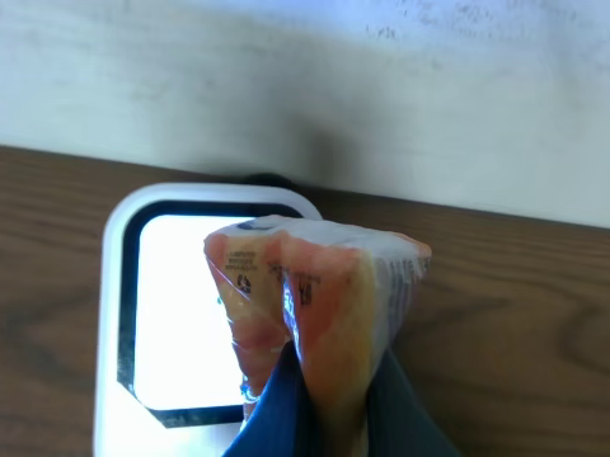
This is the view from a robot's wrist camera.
**Tell me the distance from the camera to the spot at pixel (212, 396). Report lengths in millimetres. Format: JSON**
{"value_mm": 162}

**Could you work out the distance between the spot at pixel (456, 429) and the spot at pixel (355, 26) (millimetres)? Format: JSON**
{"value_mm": 223}

**What depth would a depth sensor at the camera report for the spot at pixel (531, 410) (millimetres)? Format: JSON**
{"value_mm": 246}

**What's the range from the camera to the spot at pixel (207, 392) (millimetres)? Format: JSON**
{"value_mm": 162}

**Can you tell how far the spot at pixel (66, 380) is from the camera (millimetres)? Format: JSON**
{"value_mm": 213}

